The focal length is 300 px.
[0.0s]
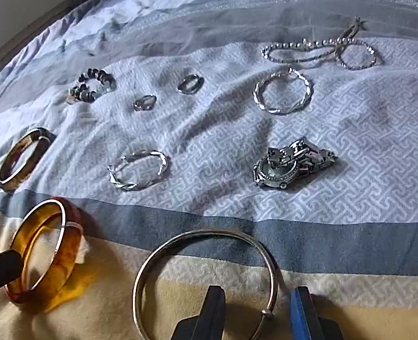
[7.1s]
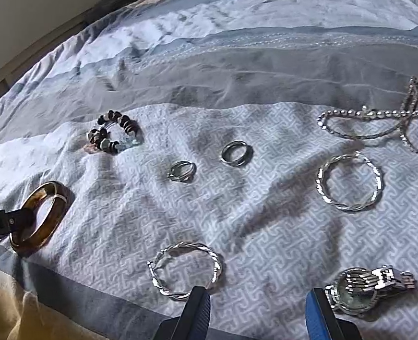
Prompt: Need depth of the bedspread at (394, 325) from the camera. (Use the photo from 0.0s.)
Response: About 0.081 m

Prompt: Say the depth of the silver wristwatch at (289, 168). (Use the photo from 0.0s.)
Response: About 0.148 m

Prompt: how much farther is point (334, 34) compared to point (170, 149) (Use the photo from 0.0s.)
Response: About 0.045 m

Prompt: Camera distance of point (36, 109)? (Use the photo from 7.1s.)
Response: About 0.516 m

